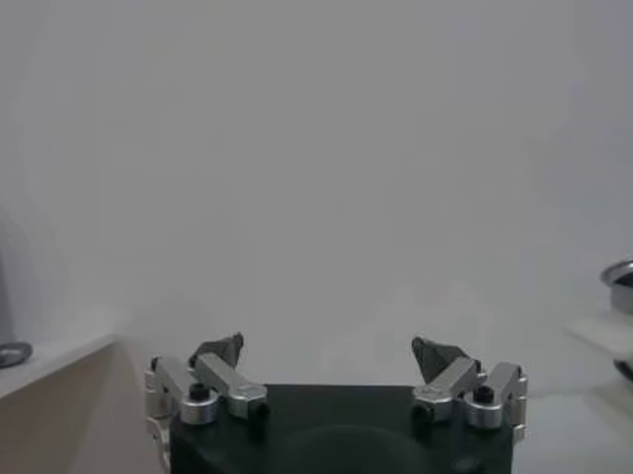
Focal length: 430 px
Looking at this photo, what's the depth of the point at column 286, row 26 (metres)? 0.658 m
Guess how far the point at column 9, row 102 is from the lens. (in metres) 0.703 m
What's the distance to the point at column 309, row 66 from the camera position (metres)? 0.656 m
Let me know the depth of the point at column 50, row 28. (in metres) 0.691 m
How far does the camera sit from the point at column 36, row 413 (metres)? 0.720 m
